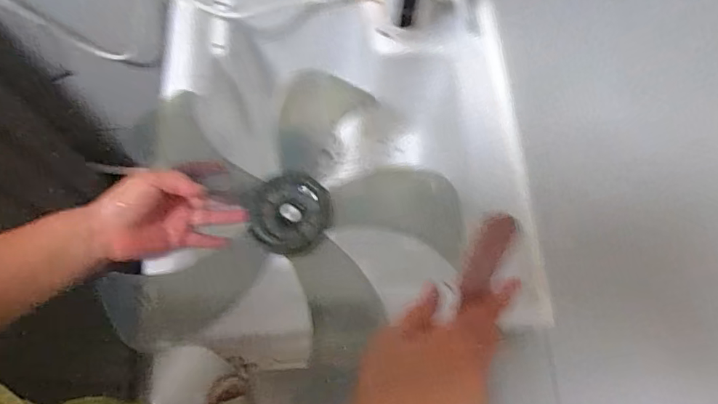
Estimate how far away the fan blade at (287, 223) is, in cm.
54.0
